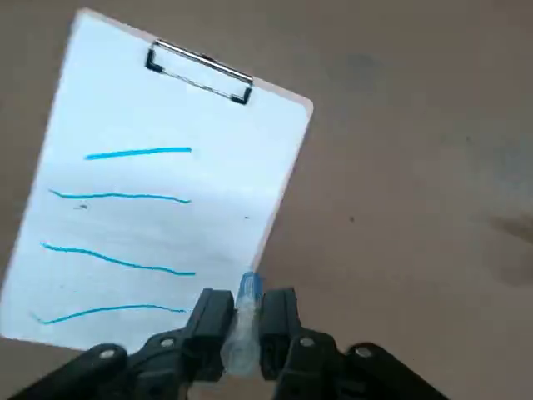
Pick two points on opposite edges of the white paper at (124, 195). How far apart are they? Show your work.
Real size ≈ 21.7 cm
Edges: (36, 172), (265, 233)
Size in pixels = √((265 - 36)² + (233 - 172)²) = 237 px
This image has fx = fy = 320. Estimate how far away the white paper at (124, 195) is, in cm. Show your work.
Depth = focal length · real size / size in pixels = 320 · 21.7 / 237 = 29.3 cm
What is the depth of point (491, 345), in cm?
43.2
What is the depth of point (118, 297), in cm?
31.8
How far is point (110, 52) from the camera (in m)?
0.277
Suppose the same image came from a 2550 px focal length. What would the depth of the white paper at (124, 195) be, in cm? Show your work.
Depth = focal length · real size / size in pixels = 2550 · 21.7 / 237 = 233.5 cm
